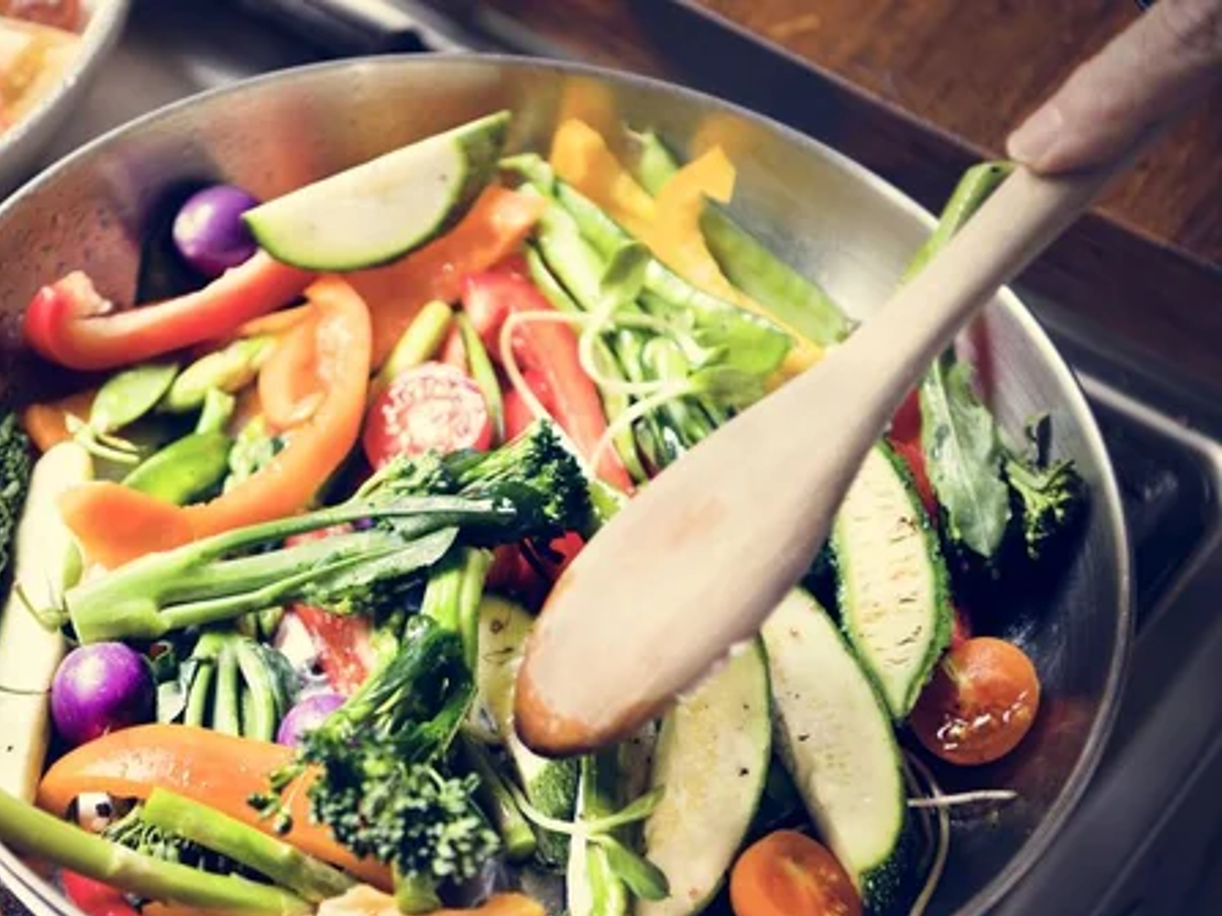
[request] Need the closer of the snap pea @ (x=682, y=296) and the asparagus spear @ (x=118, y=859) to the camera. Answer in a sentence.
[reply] It looks like the asparagus spear is nearer.
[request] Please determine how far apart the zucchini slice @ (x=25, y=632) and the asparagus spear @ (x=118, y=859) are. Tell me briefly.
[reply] Roughly 7.3cm in a straight line.
